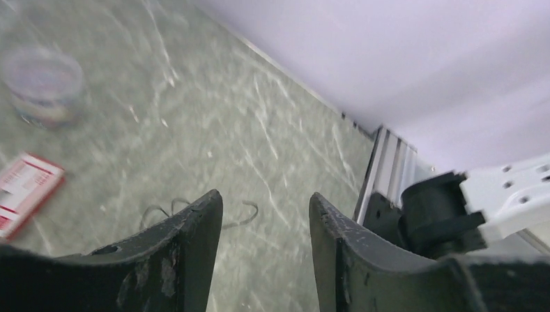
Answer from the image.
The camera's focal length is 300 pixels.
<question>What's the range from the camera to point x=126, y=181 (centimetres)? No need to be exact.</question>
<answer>31</answer>
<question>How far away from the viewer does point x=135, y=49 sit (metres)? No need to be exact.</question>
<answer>0.42</answer>
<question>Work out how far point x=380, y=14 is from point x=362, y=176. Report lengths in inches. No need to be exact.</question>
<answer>11</answer>
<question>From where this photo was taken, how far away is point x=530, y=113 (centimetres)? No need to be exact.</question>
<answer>50</answer>
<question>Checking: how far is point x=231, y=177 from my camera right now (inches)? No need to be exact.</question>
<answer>15</answer>
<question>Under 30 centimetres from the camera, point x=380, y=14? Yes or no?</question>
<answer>no</answer>
